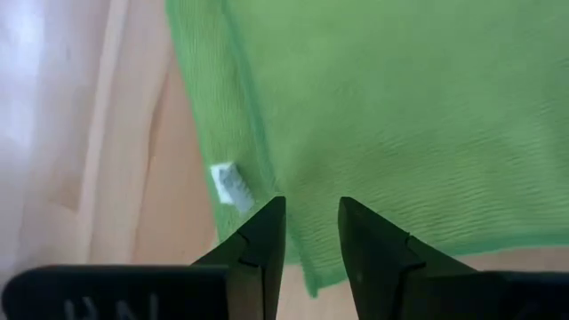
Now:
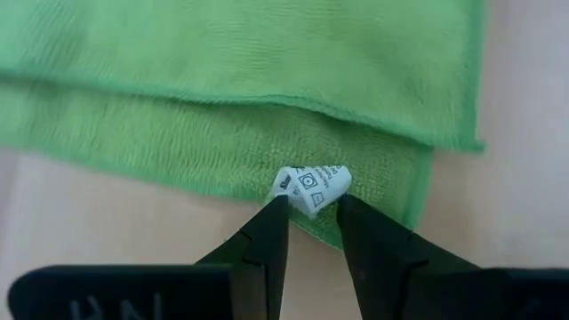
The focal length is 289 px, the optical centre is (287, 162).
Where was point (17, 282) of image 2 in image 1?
on the gripper
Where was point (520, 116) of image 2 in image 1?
out of view
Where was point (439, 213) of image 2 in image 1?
out of view
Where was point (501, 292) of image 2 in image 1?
on the gripper
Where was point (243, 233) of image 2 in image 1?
on the gripper
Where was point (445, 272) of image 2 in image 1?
on the gripper
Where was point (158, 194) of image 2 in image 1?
hidden
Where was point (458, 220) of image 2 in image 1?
out of view
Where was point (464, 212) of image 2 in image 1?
out of view
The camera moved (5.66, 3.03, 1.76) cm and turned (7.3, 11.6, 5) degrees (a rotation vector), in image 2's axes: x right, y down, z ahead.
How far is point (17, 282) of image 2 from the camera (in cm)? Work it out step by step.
In image 1: it moves with the camera, so can't triangulate
Depth by eye ~ 3.4 cm
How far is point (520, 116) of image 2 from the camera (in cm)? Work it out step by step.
In image 1: out of view, so can't triangulate
Depth by eye ~ 10.2 cm
